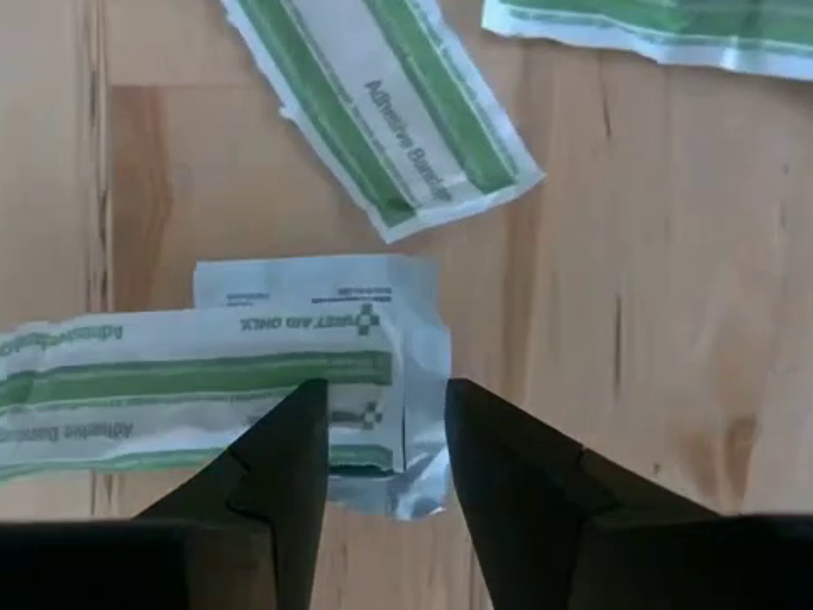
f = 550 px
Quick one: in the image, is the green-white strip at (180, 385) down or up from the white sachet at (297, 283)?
Down.
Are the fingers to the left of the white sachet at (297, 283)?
Nope.
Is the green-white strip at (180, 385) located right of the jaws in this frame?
Nope.
